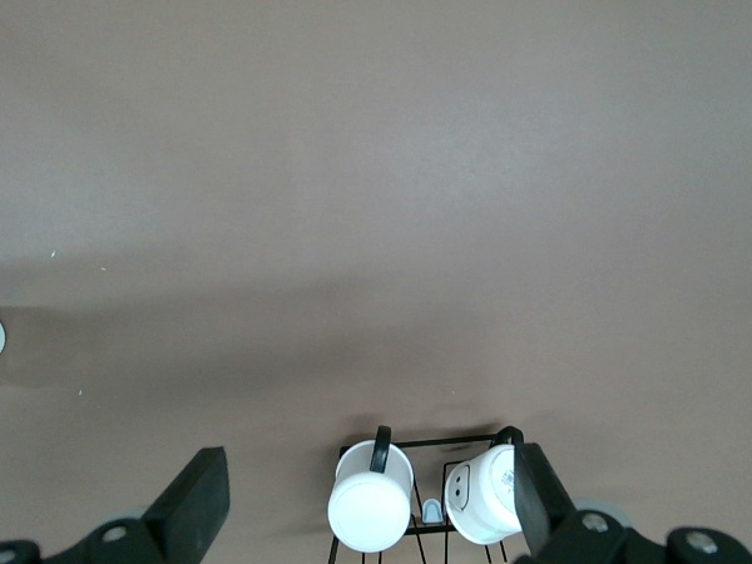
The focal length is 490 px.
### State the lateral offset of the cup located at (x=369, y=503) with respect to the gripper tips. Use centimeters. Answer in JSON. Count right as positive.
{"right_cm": -2.2}

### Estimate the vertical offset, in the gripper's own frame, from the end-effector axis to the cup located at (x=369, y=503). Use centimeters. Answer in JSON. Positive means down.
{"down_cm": 20.9}

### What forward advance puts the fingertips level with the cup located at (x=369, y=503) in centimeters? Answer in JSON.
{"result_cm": 30.8}

